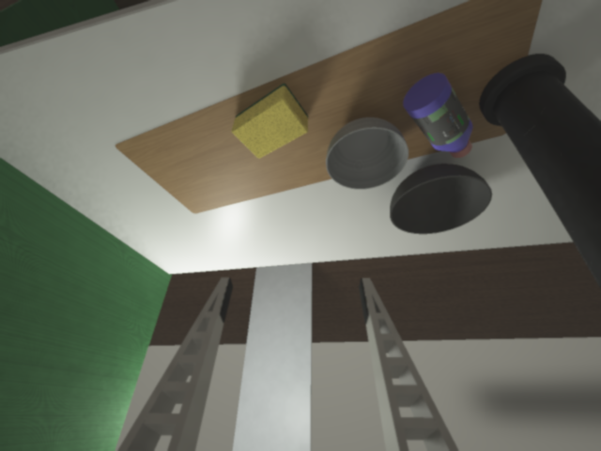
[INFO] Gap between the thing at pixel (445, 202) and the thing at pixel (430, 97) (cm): 1.4
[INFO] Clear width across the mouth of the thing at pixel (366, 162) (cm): 11.7
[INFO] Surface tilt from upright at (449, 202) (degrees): 41
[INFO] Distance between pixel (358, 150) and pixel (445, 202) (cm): 22.5
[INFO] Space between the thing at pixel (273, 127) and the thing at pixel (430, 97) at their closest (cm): 13.2
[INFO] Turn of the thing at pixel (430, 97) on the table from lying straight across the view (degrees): 45
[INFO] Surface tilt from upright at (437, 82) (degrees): 0
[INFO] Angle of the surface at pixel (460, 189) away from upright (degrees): 46
